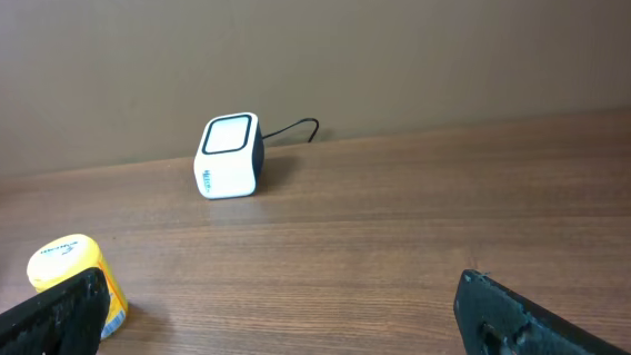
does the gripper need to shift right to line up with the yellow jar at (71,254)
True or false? false
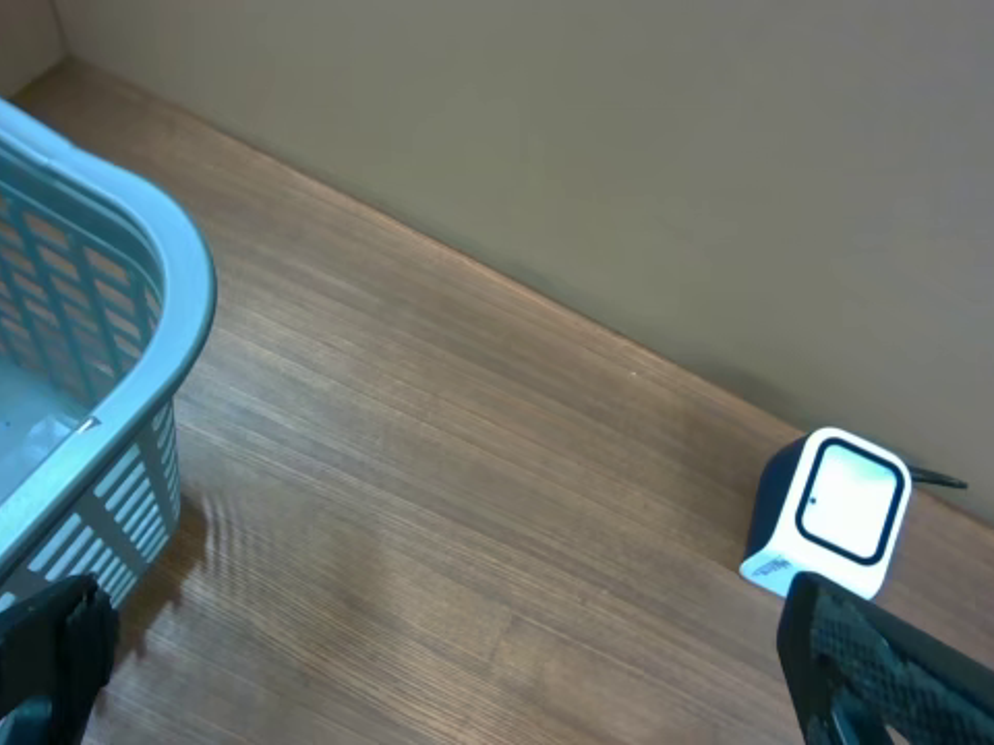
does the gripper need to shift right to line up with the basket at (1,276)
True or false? false
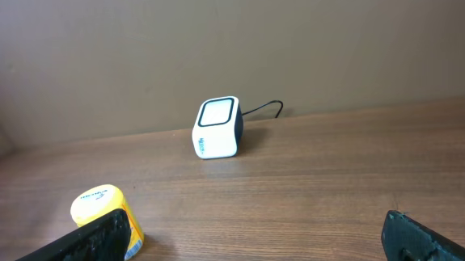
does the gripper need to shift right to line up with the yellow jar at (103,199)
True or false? false
